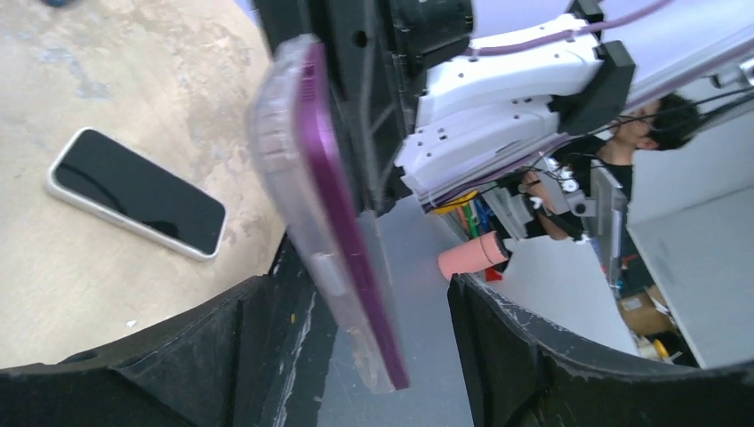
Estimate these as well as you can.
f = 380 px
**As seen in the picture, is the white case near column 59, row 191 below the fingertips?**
no

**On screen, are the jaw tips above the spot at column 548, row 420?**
yes

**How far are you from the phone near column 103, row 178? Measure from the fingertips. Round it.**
0.30 metres

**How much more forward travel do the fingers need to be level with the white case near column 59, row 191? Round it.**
0.13 metres

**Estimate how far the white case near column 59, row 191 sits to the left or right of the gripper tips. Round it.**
0.25 metres left

